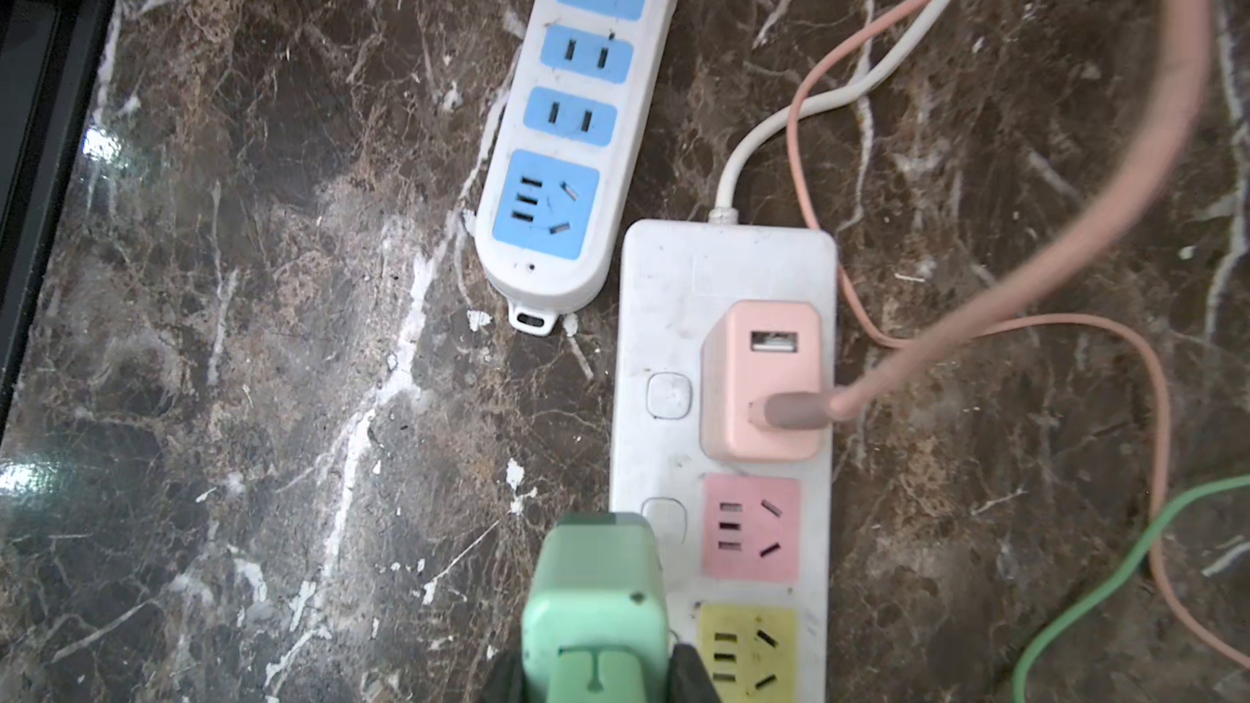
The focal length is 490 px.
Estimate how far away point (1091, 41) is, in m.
0.213
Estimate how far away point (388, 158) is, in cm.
21.2
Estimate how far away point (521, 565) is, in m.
0.200
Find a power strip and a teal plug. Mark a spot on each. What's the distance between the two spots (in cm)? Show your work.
Power strip: pixel (571, 132), depth ≈ 18.2 cm
Teal plug: pixel (594, 624), depth ≈ 8.1 cm
Gap across the image ≈ 12.8 cm
Depth gap = 18.2 − 8.1 = 10.1 cm
Total distance = √(gap across the image² + depth gap²) = √(12.8² + 10.1²) = 16.3 cm
